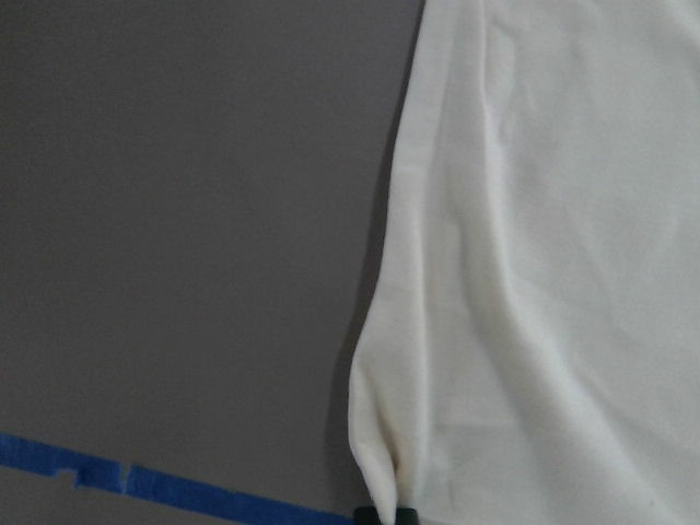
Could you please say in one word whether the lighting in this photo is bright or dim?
Dim
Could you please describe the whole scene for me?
A piece of white fabric with soft folds lies on a plain dark grey surface, covering most of the right side of the view. A strip of blue tape runs across the surface at the lower left, and two small dark tips show at the bottom edge.
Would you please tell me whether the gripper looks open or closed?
The gripper looks nearly closed, with only a small gap between its tips.
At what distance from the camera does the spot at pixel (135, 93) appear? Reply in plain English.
It's 0.147 metres away.
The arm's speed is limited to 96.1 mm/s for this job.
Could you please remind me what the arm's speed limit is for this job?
The arm's speed limit for this job is 96.1 mm/s.
